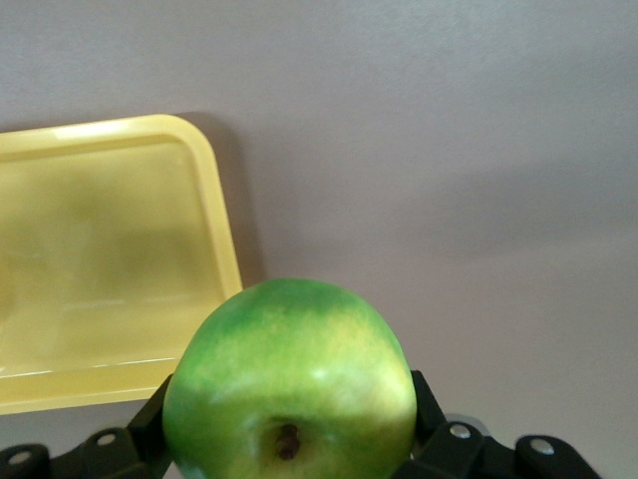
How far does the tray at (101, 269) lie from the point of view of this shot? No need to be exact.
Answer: 35 centimeters
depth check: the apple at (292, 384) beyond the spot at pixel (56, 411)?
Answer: Nope
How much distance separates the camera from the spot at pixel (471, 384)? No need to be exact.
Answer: 43 centimeters
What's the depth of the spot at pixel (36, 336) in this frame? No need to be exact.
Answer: 38 centimeters
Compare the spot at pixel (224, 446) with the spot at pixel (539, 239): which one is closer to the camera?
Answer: The spot at pixel (224, 446)
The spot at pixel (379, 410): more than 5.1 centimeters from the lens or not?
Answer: Yep
